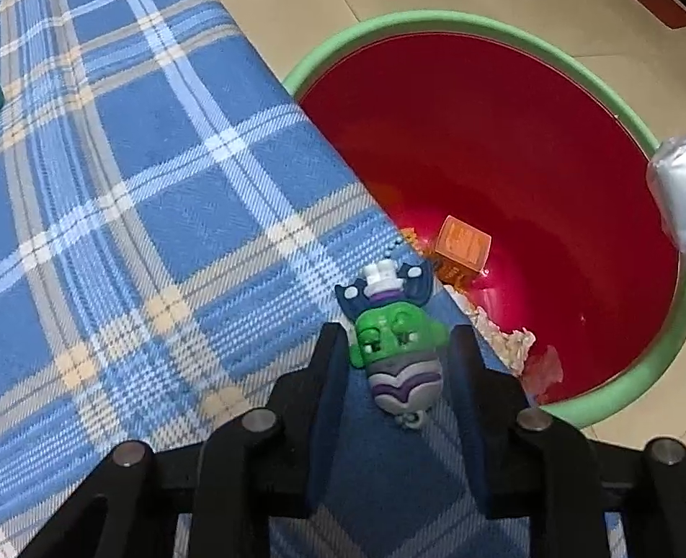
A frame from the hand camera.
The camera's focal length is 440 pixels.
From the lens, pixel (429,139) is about 32.7 cm away.
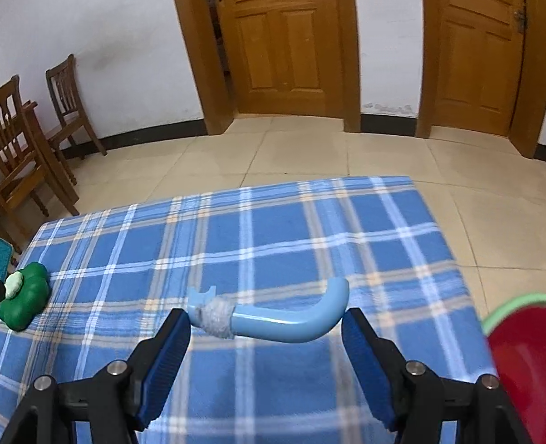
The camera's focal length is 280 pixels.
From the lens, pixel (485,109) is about 139.9 cm away.
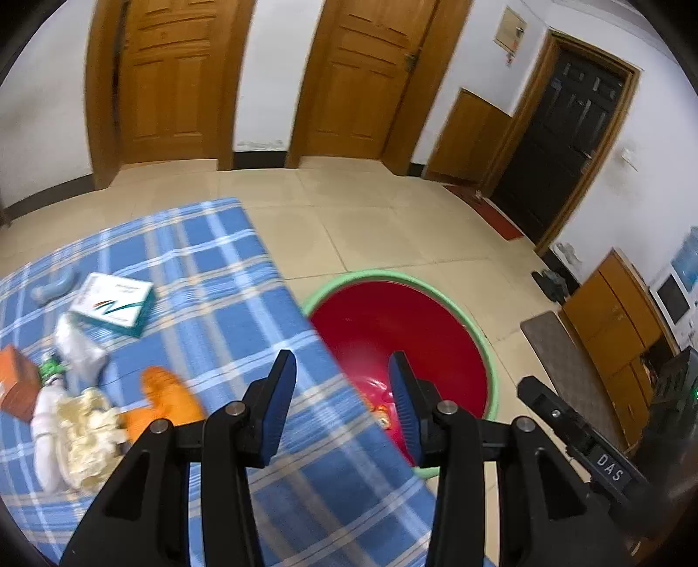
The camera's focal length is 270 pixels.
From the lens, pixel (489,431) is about 6.7 cm away.
